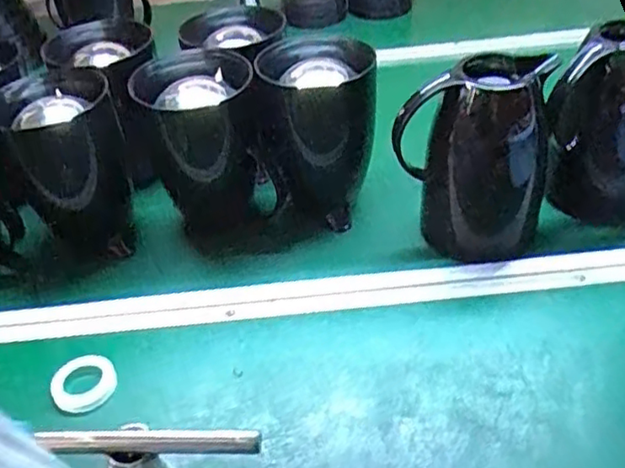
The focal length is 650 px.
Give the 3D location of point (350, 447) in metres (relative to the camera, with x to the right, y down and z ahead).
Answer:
(0.032, 0.181, 0.549)

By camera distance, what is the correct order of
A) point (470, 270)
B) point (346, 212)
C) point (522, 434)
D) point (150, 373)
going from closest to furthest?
point (522, 434) → point (150, 373) → point (470, 270) → point (346, 212)

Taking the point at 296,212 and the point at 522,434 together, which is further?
the point at 296,212

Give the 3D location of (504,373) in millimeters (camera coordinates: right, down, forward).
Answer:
(177, 128, 598)

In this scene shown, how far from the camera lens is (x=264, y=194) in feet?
2.67

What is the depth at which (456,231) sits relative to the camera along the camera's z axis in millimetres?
706

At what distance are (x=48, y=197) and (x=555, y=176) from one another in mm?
581

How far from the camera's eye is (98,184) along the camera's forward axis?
757 millimetres

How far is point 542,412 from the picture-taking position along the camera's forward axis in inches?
22.26

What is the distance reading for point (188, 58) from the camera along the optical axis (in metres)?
0.74

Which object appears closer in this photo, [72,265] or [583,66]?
[583,66]

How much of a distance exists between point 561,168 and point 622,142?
72mm

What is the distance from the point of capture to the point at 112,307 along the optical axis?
0.69m

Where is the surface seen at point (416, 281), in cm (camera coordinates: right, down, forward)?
(11.1, 5.1, 69.6)

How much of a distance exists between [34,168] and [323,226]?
0.34 m

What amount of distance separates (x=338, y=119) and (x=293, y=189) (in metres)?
0.10

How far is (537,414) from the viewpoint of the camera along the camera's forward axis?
56.4cm

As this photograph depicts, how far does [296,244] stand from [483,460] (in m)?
0.35

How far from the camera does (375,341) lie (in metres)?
0.64

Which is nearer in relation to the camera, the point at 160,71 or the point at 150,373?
the point at 150,373

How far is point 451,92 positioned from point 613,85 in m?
0.18

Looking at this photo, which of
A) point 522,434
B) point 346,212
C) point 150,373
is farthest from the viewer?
point 346,212

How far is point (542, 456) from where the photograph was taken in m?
0.53
